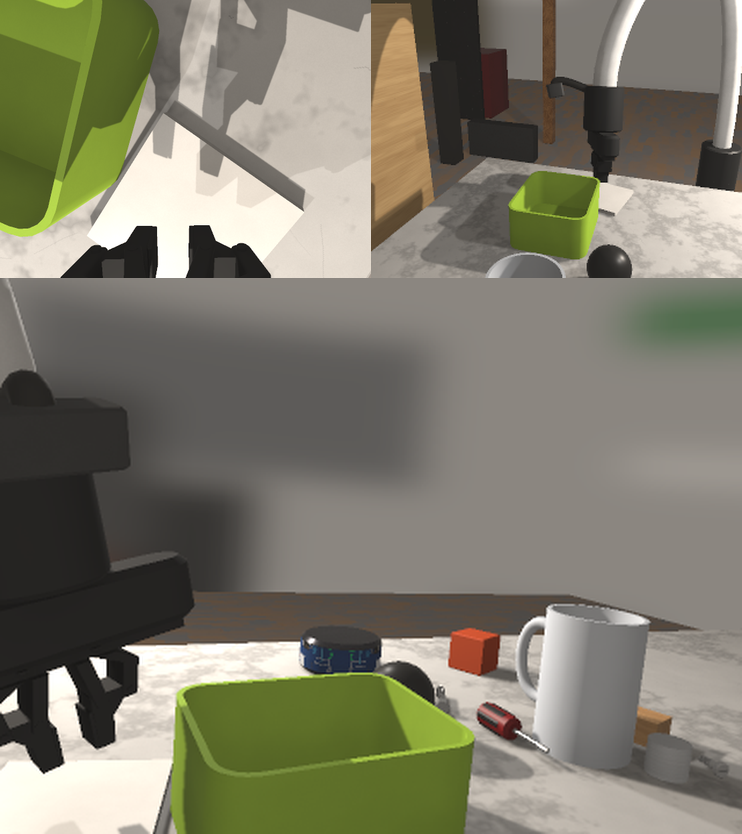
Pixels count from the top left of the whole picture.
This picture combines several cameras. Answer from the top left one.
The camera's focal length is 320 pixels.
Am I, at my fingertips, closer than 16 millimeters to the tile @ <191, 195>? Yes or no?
No.
